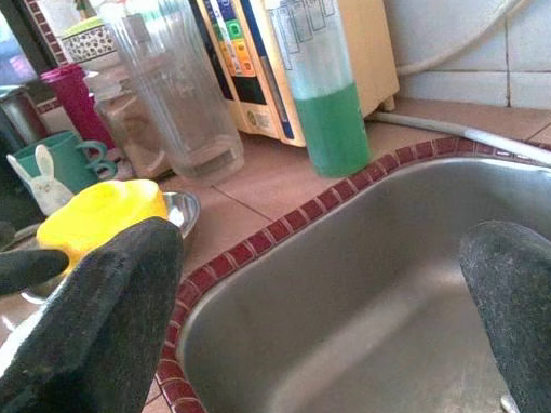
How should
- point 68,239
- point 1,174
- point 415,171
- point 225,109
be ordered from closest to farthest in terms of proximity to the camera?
point 68,239 → point 415,171 → point 225,109 → point 1,174

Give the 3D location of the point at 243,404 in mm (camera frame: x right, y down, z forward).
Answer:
(-26, 166, 359)

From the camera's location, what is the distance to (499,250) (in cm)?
8.3

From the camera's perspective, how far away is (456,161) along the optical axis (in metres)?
0.40

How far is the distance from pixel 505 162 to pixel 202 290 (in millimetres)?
273

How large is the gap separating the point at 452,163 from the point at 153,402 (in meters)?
0.32

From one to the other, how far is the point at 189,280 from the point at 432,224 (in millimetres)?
243

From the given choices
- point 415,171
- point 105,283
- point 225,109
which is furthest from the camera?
point 225,109

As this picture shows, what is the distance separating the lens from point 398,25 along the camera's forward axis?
495mm

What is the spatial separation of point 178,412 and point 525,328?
0.686ft

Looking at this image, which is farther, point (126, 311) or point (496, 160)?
point (496, 160)

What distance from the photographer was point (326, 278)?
40.0 centimetres

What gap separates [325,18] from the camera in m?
0.35

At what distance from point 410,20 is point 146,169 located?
35.7 cm

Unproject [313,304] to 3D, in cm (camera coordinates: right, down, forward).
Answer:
(3.6, 9.0, 39.8)

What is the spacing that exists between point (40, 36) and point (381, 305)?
0.83 metres

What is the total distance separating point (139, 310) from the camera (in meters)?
0.07

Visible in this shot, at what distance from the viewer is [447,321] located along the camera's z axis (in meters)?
0.42

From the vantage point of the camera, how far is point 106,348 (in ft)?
0.21

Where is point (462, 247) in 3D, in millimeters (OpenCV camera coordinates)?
(42, 9, 95)

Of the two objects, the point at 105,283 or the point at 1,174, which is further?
the point at 1,174

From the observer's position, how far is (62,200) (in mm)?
514
